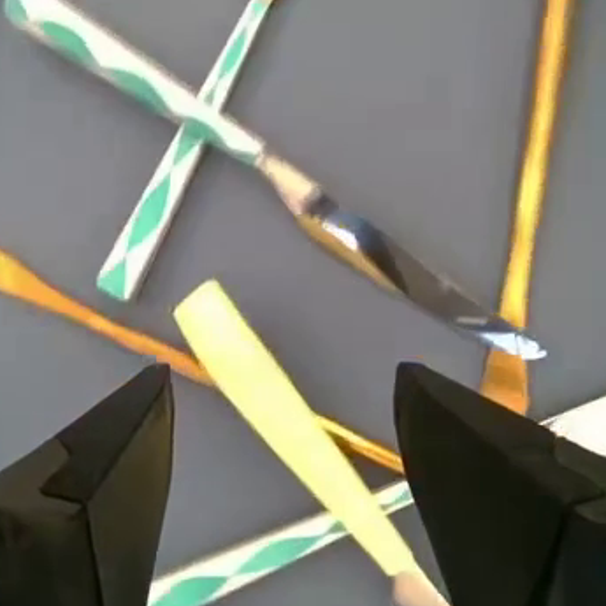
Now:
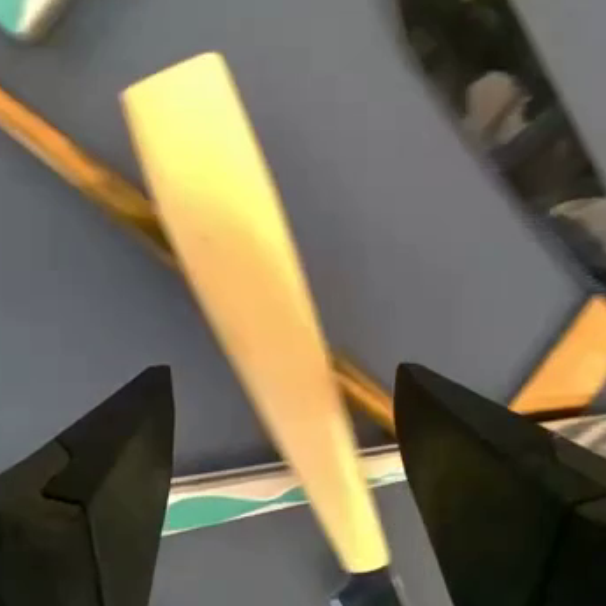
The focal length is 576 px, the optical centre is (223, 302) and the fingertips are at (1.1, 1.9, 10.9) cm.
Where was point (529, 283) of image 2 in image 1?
[445, 351]
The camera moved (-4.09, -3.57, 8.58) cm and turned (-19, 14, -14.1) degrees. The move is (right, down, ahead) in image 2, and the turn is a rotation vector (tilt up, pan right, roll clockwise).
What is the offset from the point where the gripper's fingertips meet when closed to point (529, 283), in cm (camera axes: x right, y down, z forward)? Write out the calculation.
In image 1: (445, 351)
Lens distortion: small
Corrected for the turn = (445, 351) rotated by (19, -14, 14.1) degrees = (302, 195)
Parallax in x = 302 - 529 = -227 px
Pixels from centre = 302 - 223 = 79 px
Depth = (focal length * move right - pixels from centre * move ahead) / parallax = (576 * (-4.09) - 79 * 8.58) / (-227) = (-2355.84 - 677.82) / (-227) = -3033.66 / (-227) = 13.4 cm
Right of the camera = (x - centre x) * depth / focal length = (529 - 223) * 13.4 / 576 = 7.1 cm
Down from the camera = (y - centre y) * depth / focal length = (283 - 302) * 13.4 / 576 = -0.4 cm
From the fingertips = (right, down, depth) - fingertips = (7.1, -0.4, 13.4) - (1.1, 1.9, 10.9) = (6.0, -2.3, 2.5) cm
Is that point where the fingertips would close? no
